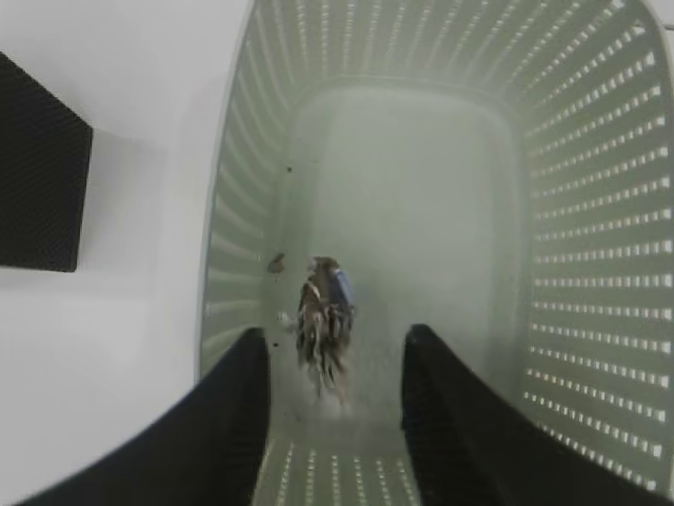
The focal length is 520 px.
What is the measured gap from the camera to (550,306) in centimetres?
23.9

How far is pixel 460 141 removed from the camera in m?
0.27

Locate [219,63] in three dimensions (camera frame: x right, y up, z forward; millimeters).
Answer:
(-61, 86, 264)

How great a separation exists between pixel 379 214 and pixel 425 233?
0.082ft

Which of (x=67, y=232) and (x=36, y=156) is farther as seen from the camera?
(x=67, y=232)

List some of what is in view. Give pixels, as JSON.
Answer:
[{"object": "crumpled paper scrap", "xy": [323, 337]}]

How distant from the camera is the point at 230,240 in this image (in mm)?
185

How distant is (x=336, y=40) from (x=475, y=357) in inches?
6.39

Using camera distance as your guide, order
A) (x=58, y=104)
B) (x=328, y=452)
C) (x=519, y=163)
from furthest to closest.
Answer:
(x=519, y=163) > (x=328, y=452) > (x=58, y=104)

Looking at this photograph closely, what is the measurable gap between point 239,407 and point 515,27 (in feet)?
0.64

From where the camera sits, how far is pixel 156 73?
261 mm

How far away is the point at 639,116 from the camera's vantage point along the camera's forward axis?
194 mm

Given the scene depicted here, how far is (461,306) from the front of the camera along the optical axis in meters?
0.26

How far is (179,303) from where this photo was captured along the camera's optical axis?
24.7cm

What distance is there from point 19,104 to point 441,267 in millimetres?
191

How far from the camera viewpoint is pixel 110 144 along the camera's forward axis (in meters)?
0.25

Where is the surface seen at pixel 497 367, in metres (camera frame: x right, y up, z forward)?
(0.076, -0.065, 0.251)

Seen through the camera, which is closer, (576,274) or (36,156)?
(36,156)
